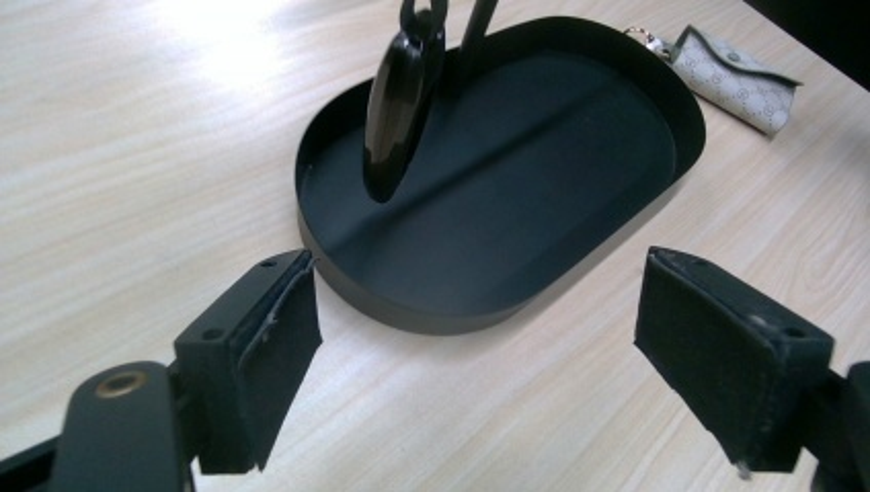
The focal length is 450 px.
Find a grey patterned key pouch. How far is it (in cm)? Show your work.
Position in the image: (721, 72)
Opposite edges: (639, 29), (788, 111)
Size in pixels = sqrt((788 - 639)^2 + (111 - 29)^2) = 170 px
Actual size ≈ 13.8 cm
Depth = focal length * actual size / size in pixels = 450 * 13.8 / 170 = 36.5 cm
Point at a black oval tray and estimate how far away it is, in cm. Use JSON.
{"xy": [563, 138], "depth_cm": 30.6}
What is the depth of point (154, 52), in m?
0.27
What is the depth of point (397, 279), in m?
0.23
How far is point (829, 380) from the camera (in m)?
0.06
